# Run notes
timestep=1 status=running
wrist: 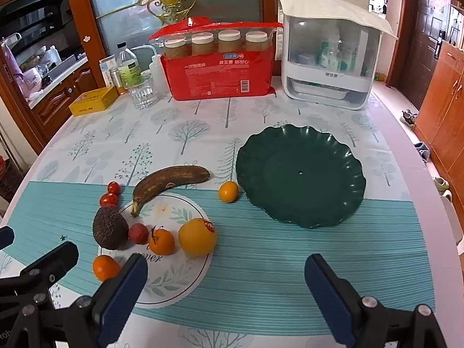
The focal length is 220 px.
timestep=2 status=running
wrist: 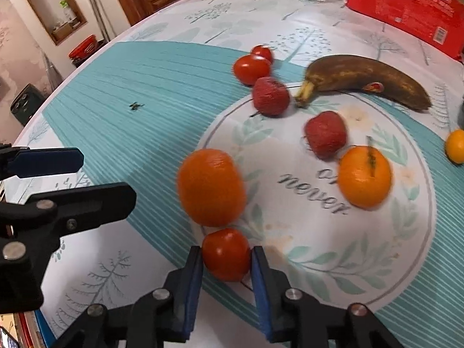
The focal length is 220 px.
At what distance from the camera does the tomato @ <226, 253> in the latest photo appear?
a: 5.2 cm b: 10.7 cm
b
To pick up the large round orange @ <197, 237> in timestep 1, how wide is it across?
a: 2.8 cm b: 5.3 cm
b
